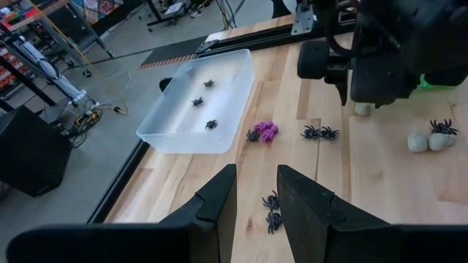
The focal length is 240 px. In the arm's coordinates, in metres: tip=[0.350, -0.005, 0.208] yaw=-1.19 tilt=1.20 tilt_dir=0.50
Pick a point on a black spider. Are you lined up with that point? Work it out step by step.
Black spider: at (273, 219)
Spot straight below the gripper: below the image
Error right in the image ≈ -0.028 m
Error up in the image ≈ 0.087 m
Image right, in the arm's axes = (cos(yaw), sin(yaw)) = (cos(-1.19), sin(-1.19)) = (0.372, -0.928)
Image up, in the arm's axes = (-sin(yaw), cos(yaw)) = (0.928, 0.372)
Move = error right × image right + error up × image up = -0.028 × (0.372, -0.928) + 0.087 × (0.928, 0.372) = (0.070, 0.058) m
Target = tip + move = (0.350, -0.005) + (0.070, 0.058) = (0.420, 0.053) m
Distance to move = √(0.070² + 0.058²) = 0.091 m
Lined up (within 0.02 m)? 0.091 ≥ 0.02, so no
